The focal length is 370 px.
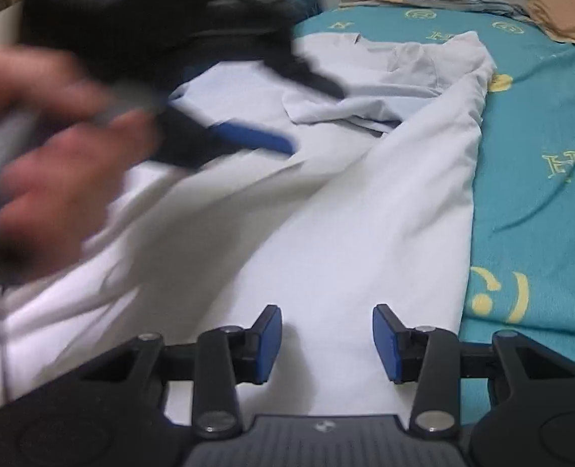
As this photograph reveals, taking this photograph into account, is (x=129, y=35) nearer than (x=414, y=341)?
No

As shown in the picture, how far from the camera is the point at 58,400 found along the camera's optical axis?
5.7cm

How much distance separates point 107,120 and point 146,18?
5.1 centimetres

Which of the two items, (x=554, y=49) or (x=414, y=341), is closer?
(x=414, y=341)

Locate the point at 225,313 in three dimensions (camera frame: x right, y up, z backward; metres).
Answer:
(-0.036, -0.047, -0.212)

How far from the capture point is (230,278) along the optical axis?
22.9 cm

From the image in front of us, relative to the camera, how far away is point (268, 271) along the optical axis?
22.4 cm

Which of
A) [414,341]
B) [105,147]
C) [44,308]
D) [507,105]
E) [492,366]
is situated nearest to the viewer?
[492,366]

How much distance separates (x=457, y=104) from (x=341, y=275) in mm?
201

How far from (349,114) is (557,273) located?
0.735 ft

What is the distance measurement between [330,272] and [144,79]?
14.7cm

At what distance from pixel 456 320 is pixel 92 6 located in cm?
23.9

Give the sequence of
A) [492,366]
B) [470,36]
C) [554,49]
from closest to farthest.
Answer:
[492,366], [470,36], [554,49]

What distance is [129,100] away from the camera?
0.150m

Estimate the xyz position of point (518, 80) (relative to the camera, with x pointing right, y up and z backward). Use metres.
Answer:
(0.312, 0.211, -0.407)

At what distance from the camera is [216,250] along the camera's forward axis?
0.818 feet

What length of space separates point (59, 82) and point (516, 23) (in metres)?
0.899

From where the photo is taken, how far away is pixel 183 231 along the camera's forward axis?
0.876 feet

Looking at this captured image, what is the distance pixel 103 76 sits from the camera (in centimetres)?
14.3

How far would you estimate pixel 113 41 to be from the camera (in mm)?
140

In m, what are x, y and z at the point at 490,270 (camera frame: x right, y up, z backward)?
(0.125, -0.023, -0.205)

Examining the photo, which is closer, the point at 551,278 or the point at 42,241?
the point at 42,241

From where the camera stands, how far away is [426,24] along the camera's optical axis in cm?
61.7
